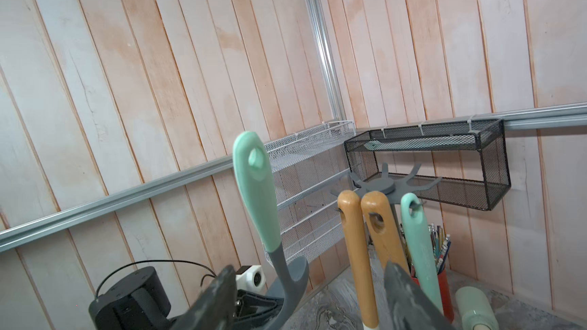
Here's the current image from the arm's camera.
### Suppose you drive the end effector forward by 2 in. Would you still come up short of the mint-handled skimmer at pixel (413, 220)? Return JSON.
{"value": true}

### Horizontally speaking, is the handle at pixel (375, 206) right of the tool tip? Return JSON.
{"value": true}

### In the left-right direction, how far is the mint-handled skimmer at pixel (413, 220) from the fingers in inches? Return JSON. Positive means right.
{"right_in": 3.1}

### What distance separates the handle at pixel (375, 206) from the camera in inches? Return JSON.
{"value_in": 7.1}

